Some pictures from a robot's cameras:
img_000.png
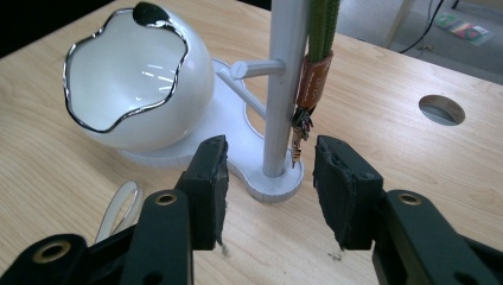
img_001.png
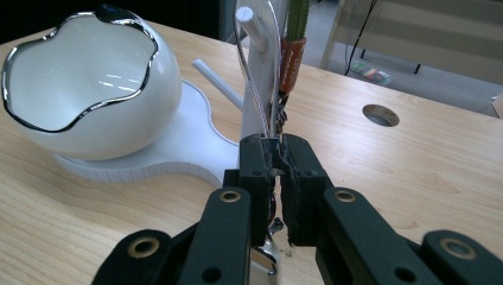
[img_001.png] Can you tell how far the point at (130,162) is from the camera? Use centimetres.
23.1
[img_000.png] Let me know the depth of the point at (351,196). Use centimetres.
7.1
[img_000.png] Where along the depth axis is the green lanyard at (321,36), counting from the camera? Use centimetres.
12.3
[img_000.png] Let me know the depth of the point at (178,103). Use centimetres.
20.1
